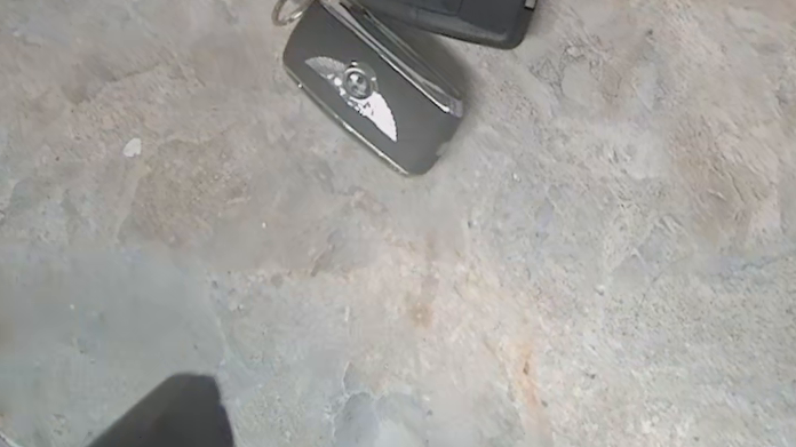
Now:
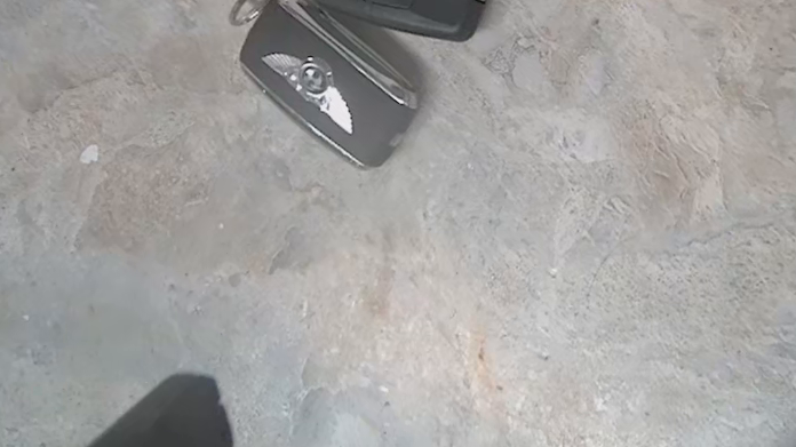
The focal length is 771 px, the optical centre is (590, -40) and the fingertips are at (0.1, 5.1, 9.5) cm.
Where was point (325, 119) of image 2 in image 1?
[369, 125]
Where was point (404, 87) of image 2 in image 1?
[449, 94]
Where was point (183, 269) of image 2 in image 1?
[225, 267]
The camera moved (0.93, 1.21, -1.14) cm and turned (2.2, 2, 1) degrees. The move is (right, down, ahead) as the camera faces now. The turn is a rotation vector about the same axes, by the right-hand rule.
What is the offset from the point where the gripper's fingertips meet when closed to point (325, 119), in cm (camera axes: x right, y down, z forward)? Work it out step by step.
In image 1: (369, 125)
Lens distortion: small
With the camera's turn undone = (369, 125) rotated by (-2.2, -2, -1) degrees = (341, 162)
Disparity in y = 162 - 119 = 43 px
Pixels from centre = 162 - (-40) = 202 px
Depth = (focal length × move down - pixels from centre × move ahead) / disparity = (771 × 1.21 - 202 × (-1.14)) / 43 = (932.91 - (-230.28)) / 43 = 1163.19 / 43 = 27.1 cm
Right of the camera ≈ -9.3 cm
Down from the camera ≈ 5.2 cm
From the fingertips = (right, down, depth) - fingertips = (-9.3, 5.2, 27.1) - (0.1, 5.1, 9.5) = (-9.4, 0.1, 17.6) cm
Between the fingers? no
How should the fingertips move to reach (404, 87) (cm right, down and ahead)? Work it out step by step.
In image 1: (449, 94)
Lens distortion: small
With the camera's turn undone = (449, 94) rotated by (-2.2, -2, -1) degrees = (422, 128)
Disparity in y = 128 - 87 = 41 px
Pixels from centre = 128 - (-40) = 168 px
Depth = (focal length × move down - pixels from centre × move ahead) / disparity = (771 × 1.21 - 168 × (-1.14)) / 41 = (932.91 - (-191.52)) / 41 = 1124.43 / 41 = 27.4 cm
Right of the camera ≈ -6.6 cm
Down from the camera ≈ 4.2 cm
From the fingertips = (right, down, depth) - fingertips = (-6.6, 4.2, 27.4) - (0.1, 5.1, 9.5) = (-6.7, -0.9, 17.9) cm
Between the fingers? no
